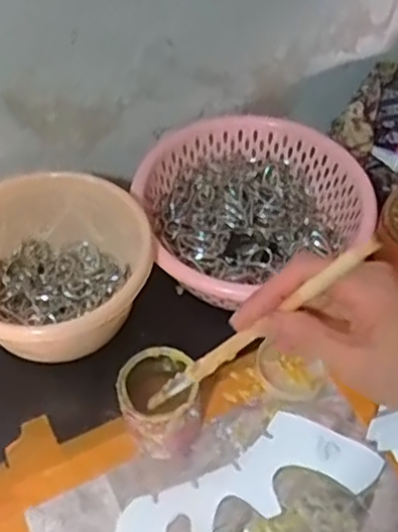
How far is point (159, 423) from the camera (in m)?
0.523
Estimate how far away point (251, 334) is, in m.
0.433
